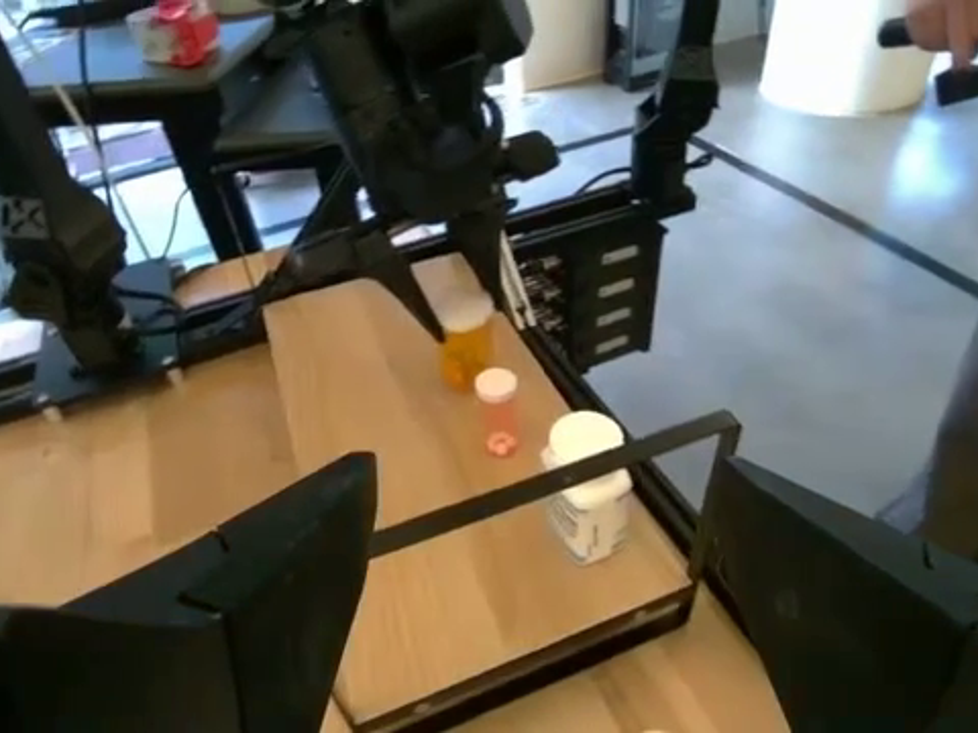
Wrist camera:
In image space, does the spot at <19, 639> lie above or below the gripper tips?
The spot at <19, 639> appears below the gripper tips in the photo.
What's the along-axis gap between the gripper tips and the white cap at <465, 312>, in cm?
35.7 centimeters ahead.
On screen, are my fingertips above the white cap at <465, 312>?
No.
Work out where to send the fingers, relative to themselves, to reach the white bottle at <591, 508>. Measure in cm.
Go 4.5 centimeters right, 13.4 centimeters down and 21.2 centimeters forward.
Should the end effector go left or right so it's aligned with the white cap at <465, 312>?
left
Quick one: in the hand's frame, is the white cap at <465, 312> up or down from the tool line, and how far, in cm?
In the gripper frame, the vertical correction needed to align with the white cap at <465, 312> is 6.4 centimeters down.
